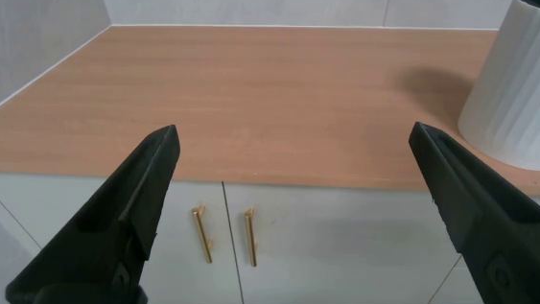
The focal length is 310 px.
Need to know how much deeper point column 88, row 62 is than the holder seen at column 528, row 78. Answer in a sentence. It's 13.0 inches farther away.
I want to know how far point column 537, row 3 is from the camera. Tell me briefly. 15.2 inches from the camera.
Compared with point column 340, row 95, is point column 380, row 154 closer to the camera? (Y/N) Y
Is point column 418, row 245 or is point column 31, row 63 the farther one from the camera? Answer in a sentence. The more distant is point column 31, row 63.
Let me know the depth of point column 27, row 209. Tell me briefly. 21.0 inches or so.
